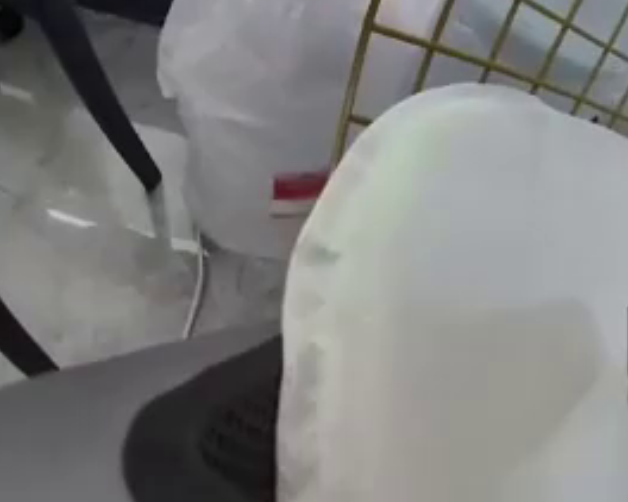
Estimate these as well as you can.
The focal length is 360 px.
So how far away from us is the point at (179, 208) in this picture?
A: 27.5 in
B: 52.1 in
A

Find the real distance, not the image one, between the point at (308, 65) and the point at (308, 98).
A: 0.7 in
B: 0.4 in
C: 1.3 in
C

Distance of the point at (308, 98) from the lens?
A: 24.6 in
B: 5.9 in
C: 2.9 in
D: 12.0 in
D

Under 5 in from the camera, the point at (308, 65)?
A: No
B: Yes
A

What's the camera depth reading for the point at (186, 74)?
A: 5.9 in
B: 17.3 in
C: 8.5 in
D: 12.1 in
D

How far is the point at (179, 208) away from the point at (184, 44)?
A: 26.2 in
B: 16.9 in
B

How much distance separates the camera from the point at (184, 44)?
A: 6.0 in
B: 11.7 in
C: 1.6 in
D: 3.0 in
B

